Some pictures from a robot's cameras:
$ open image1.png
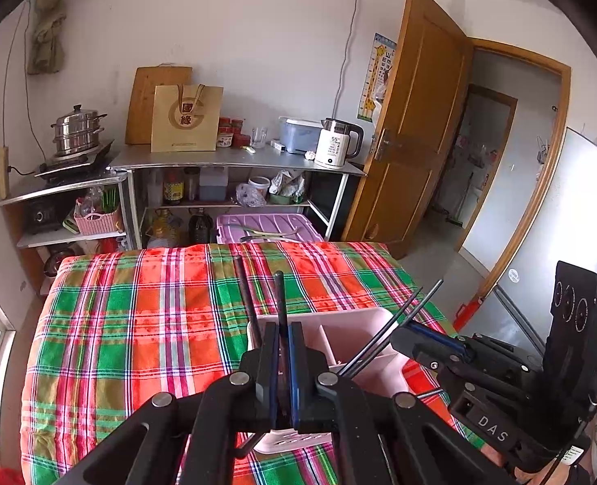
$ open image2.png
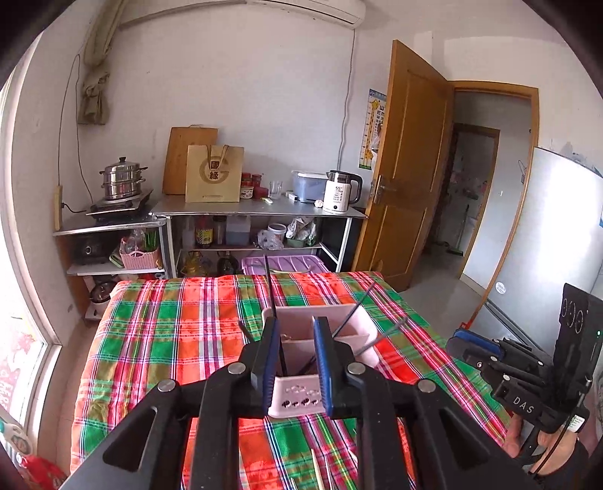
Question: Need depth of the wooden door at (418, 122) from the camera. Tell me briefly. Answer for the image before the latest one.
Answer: 122.2 cm from the camera.

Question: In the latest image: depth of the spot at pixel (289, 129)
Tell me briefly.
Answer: Estimated at 137.0 cm.

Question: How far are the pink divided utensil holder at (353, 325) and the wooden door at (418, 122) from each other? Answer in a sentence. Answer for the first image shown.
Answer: That's roughly 141.7 cm.

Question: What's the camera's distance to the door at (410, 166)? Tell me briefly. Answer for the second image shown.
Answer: Roughly 133.5 cm from the viewpoint.

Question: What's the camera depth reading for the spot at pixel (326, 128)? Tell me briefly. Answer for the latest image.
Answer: 144.1 cm, roughly.

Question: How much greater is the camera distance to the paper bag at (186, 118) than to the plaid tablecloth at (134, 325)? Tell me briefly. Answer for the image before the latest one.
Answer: Close to 63.6 cm.

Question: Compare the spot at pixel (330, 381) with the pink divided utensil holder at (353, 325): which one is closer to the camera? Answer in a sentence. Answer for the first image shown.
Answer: The spot at pixel (330, 381) sits closer.

